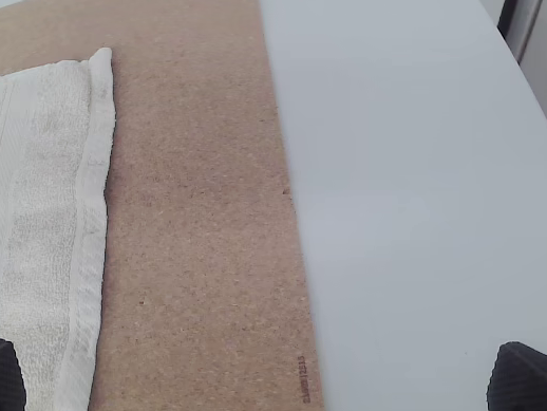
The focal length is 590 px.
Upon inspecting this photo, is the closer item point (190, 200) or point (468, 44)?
point (190, 200)

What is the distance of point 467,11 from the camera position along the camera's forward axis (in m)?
0.41

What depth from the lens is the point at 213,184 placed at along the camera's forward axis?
0.33 m

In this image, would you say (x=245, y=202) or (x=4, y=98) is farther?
(x=4, y=98)

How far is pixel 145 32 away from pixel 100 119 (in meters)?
0.09

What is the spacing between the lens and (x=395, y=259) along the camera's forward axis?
30.5cm

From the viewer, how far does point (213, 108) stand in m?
0.36

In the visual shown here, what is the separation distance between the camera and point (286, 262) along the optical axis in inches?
11.99

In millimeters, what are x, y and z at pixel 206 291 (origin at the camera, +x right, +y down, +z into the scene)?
(-34, 44, 297)

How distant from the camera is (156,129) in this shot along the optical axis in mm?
352

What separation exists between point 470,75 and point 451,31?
0.05 meters

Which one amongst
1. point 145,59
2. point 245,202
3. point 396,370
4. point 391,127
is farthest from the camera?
point 145,59

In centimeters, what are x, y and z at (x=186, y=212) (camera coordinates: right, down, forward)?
(-4.8, 0.4, 32.1)

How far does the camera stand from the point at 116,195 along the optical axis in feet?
1.08

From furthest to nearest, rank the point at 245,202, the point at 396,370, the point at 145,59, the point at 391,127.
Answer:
the point at 145,59, the point at 391,127, the point at 245,202, the point at 396,370

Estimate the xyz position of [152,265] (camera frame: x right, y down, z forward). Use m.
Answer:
(-0.064, 0.032, 0.305)

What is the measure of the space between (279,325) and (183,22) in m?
0.24

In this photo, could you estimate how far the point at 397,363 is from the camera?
275 mm

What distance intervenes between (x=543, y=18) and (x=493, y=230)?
72.0 cm

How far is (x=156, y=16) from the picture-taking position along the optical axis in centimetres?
41.1

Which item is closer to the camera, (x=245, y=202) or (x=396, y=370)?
(x=396, y=370)

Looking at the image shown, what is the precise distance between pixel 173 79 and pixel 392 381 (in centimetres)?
23.5

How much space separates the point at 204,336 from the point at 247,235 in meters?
0.06
